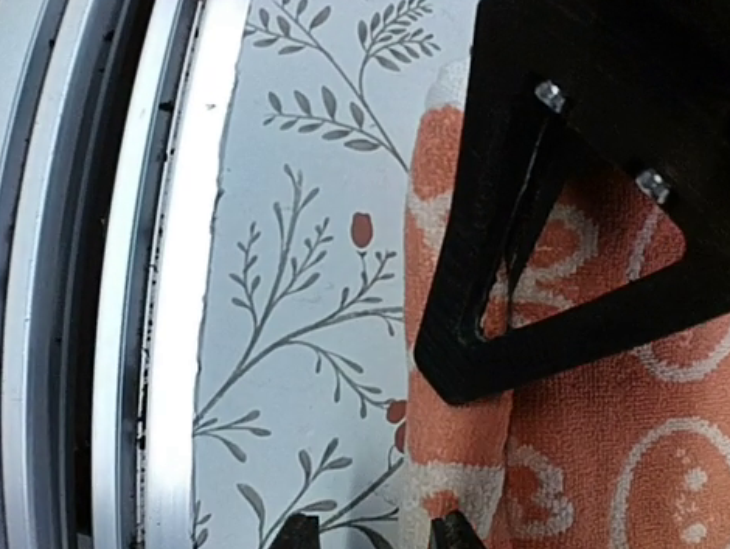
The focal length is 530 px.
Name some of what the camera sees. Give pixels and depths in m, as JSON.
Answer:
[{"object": "towel", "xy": [645, 484], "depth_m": 0.114}]

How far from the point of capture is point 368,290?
0.129m

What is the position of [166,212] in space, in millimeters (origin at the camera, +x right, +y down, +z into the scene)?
(-54, -17, 137)

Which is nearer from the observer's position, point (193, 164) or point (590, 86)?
point (590, 86)

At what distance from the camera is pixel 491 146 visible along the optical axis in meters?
0.085

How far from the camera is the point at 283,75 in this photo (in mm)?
130

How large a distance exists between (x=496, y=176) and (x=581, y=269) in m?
0.043

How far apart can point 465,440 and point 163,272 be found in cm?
8.8

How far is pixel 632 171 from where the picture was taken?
0.223 ft

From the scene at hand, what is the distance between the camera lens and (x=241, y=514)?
12.4 cm

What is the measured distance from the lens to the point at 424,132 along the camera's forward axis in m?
0.108

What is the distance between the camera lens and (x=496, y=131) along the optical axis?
83mm

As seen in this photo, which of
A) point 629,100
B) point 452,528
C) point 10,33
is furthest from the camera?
point 10,33

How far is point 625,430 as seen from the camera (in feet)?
0.380

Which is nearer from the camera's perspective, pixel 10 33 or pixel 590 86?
pixel 590 86

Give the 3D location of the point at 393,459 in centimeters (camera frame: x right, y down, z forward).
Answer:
(0.7, 4.6, 12.7)

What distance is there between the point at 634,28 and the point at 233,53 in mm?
106
